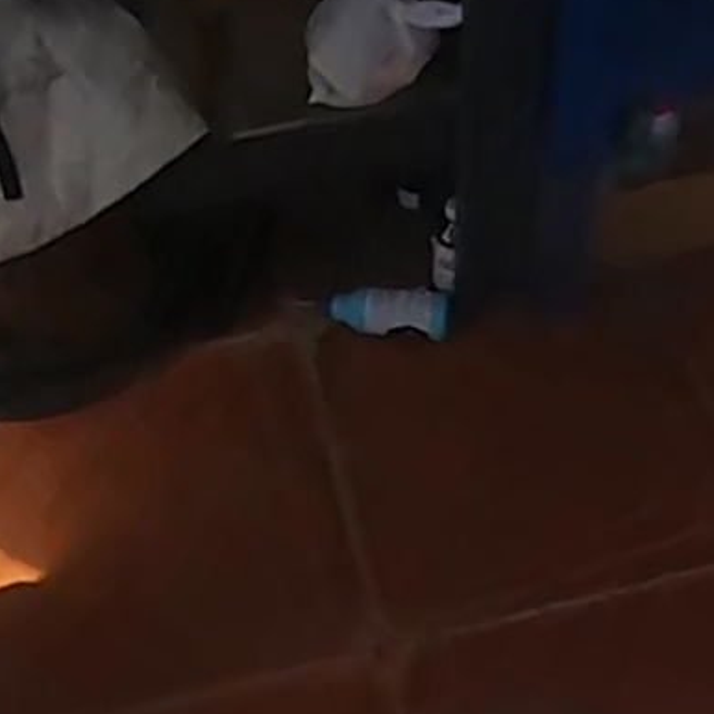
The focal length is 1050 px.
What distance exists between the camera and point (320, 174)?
1403 mm

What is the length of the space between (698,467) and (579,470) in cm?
15.3

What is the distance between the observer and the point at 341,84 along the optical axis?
1121mm

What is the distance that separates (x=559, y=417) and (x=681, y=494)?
175 millimetres

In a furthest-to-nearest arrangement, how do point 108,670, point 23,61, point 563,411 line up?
point 563,411 > point 108,670 > point 23,61

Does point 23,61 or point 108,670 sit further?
point 108,670

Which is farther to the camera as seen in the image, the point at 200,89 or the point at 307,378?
the point at 307,378

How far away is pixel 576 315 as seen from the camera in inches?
56.03

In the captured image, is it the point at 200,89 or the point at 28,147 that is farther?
the point at 200,89

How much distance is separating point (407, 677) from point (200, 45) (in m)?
0.763

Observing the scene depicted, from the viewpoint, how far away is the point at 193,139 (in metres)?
1.117

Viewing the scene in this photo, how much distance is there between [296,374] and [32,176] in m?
0.448

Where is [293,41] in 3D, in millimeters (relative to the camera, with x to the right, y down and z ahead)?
(-75, -370, 1220)

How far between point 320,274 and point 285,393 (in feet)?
0.794

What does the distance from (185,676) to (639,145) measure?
0.853 metres

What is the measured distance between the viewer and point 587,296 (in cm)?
143.9

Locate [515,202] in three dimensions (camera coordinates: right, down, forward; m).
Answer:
(0.207, -0.203, 1.368)

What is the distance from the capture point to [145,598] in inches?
48.33

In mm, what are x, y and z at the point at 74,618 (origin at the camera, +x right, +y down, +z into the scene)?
(-329, 305, 1227)

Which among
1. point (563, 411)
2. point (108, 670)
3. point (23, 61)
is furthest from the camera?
point (563, 411)

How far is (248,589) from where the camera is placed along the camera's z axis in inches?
48.01

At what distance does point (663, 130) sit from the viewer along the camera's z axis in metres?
1.447

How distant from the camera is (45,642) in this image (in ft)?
3.993
